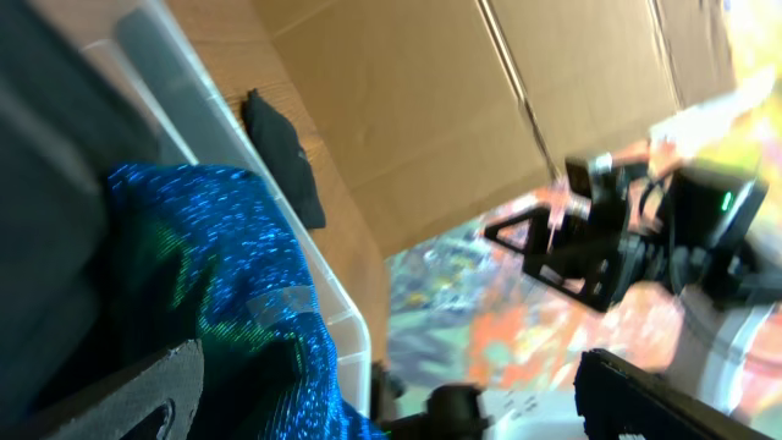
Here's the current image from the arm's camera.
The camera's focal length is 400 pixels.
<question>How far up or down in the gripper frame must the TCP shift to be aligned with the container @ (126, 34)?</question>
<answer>6.9 cm up.</answer>
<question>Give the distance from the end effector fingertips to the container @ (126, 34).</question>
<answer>About 24.8 cm.</answer>
